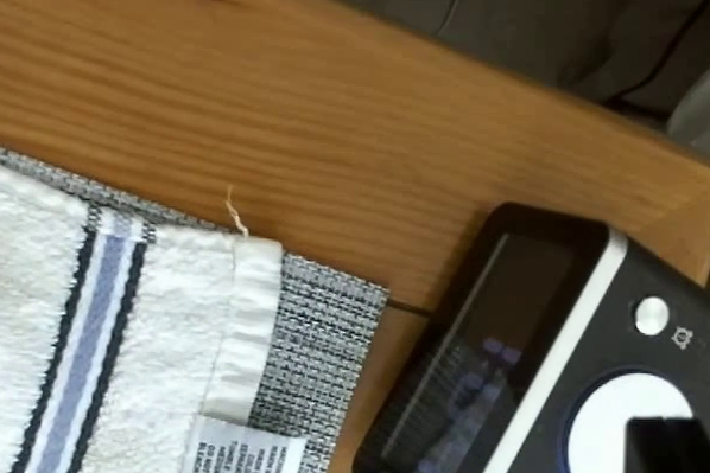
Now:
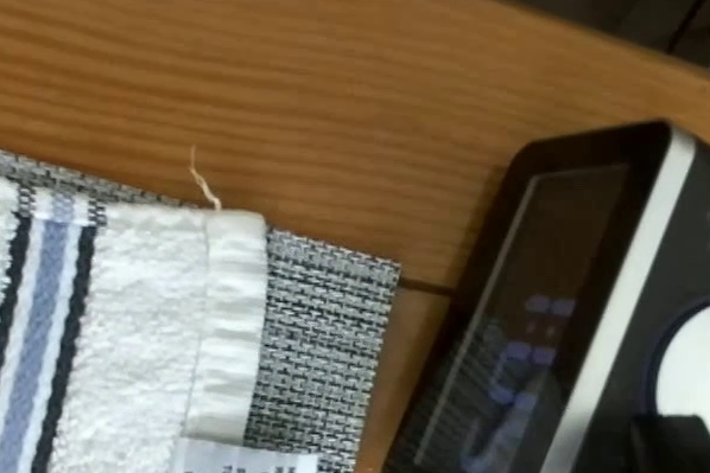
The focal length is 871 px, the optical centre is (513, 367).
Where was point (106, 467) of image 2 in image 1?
[139, 433]
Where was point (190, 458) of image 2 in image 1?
[205, 431]
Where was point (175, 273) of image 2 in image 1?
[206, 284]
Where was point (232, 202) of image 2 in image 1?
[256, 230]
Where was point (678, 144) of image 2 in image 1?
[614, 244]
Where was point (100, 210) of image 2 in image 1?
[151, 230]
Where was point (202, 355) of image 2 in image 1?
[222, 351]
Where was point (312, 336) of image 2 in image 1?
[311, 341]
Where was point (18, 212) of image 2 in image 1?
[86, 227]
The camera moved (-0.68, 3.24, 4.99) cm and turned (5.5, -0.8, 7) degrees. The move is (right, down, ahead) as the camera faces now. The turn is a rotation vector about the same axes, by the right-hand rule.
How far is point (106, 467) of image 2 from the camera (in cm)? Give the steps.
In image 1: (139, 433)
Lens distortion: small
Corrected for the turn = (139, 433) rotated by (-5.5, 0.8, -7) degrees = (164, 562)
Shift in y = 562 - 467 = 95 px
Pixels from centre = 562 - 367 = 195 px
Depth = (focal length * move down - pixels from centre * move ahead) / shift = (871 * 3.24 - 195 * 4.99) / 95 = (2822.04 - 973.05) / 95 = 1848.99 / 95 = 19.5 cm
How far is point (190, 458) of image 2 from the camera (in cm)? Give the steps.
In image 1: (205, 431)
Lens distortion: small
Corrected for the turn = (205, 431) rotated by (-5.5, 0.8, -7) degrees = (230, 552)
Shift in y = 552 - 458 = 94 px
Pixels from centre = 552 - 367 = 185 px
Depth = (focal length * move down - pixels from centre * move ahead) / shift = (871 * 3.24 - 185 * 4.99) / 94 = (2822.04 - 923.15) / 94 = 1898.89 / 94 = 20.2 cm
